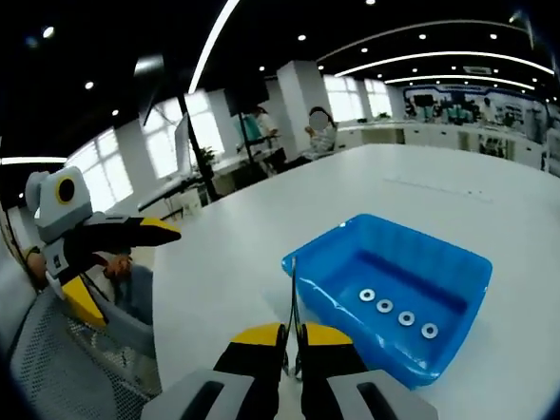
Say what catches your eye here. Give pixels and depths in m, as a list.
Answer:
- container (416, 233): 0.161 m

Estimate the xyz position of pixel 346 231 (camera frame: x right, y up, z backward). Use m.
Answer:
(0.076, -0.024, -0.219)

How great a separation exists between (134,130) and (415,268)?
469.4 cm

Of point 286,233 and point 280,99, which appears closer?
point 286,233

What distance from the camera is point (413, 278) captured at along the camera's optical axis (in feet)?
0.548

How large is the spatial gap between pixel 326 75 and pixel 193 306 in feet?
19.194

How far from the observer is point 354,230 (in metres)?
0.223

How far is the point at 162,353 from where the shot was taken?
15.9 centimetres

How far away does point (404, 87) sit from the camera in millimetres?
4738

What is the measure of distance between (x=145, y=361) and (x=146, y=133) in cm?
445.7

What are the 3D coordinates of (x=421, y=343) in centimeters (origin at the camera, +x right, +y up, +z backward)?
(11.3, -10.5, -10.4)

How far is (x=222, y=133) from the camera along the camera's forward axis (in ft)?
13.423

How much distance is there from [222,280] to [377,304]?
0.683 ft

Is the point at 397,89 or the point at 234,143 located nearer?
the point at 234,143

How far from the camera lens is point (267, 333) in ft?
0.266

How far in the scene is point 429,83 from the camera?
3.781 metres

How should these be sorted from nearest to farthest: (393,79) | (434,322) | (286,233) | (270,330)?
(270,330), (434,322), (286,233), (393,79)

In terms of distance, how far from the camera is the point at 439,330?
106 mm
